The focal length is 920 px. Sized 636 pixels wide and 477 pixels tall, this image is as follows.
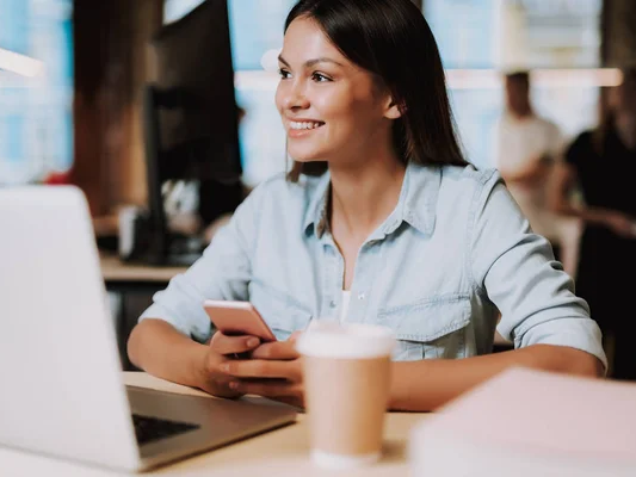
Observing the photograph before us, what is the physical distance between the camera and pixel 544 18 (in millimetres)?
5982

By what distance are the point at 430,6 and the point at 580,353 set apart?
5.08 metres

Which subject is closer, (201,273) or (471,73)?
(201,273)

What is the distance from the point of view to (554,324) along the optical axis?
1.24 m

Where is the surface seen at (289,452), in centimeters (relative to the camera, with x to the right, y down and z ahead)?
(-3, 22, 93)

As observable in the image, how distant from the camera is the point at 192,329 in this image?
1548 millimetres

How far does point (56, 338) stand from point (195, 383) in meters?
0.48

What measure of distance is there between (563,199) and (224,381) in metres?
3.00

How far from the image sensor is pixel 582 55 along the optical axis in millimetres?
5934

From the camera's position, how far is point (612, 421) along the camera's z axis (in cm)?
62

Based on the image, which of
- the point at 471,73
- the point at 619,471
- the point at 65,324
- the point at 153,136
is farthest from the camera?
the point at 471,73

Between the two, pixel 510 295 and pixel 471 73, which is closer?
pixel 510 295

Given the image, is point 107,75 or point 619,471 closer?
point 619,471

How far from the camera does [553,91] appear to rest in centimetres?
599

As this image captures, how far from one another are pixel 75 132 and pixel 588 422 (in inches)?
236

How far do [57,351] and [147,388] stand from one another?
0.47m

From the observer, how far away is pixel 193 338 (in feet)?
5.11

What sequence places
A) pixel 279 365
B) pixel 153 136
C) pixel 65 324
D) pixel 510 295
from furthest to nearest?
pixel 153 136 → pixel 510 295 → pixel 279 365 → pixel 65 324

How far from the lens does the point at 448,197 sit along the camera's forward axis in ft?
4.83

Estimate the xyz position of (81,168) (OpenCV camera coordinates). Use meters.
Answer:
(-1.63, -0.48, 6.30)

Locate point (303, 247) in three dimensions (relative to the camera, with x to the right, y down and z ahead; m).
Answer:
(-0.02, 0.02, 1.54)

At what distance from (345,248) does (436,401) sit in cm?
46

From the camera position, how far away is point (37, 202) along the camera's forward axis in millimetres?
754
